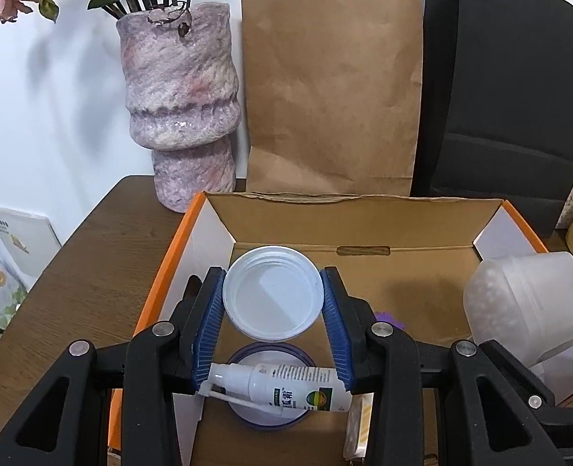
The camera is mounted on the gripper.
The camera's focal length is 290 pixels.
Give me the direct distance from the white spray bottle seen at 274,387 to the round white lid seen at 270,292. Measure in cm.
8 centimeters
Along the optical axis, what's the offset from the wooden table seen at 85,258 to point 136,172, in cm?
16 centimeters
please estimate depth for the black paper bag seen at 509,88
Measure in cm.
20 centimeters
Is it the brown paper bag seen at 332,88 or the white spray bottle seen at 274,387 that's farther from the camera?
The brown paper bag
